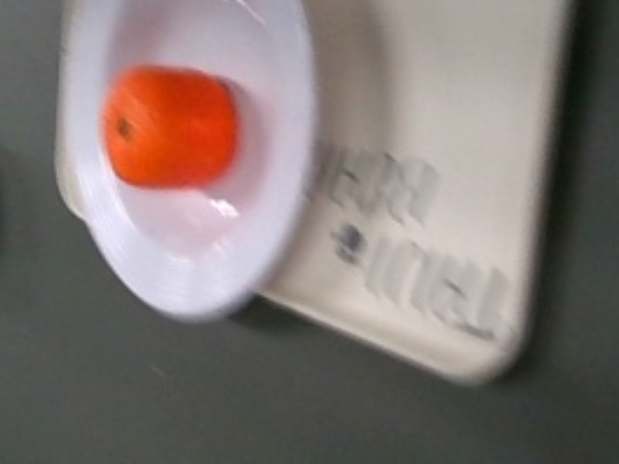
the orange at pixel <174, 125> grasp width: 70 mm.
estimated 3D distance, the plate at pixel <254, 12> to the orange at pixel <174, 125>: 73 mm.
